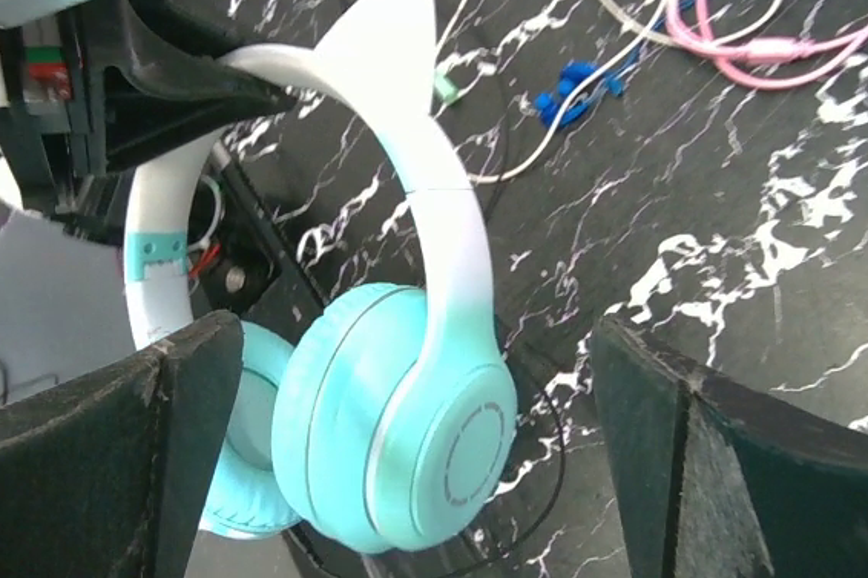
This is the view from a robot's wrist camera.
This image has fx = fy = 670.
To be in line with the teal padded over-ear headphones, the fingertips should slide 10 millimeters left.
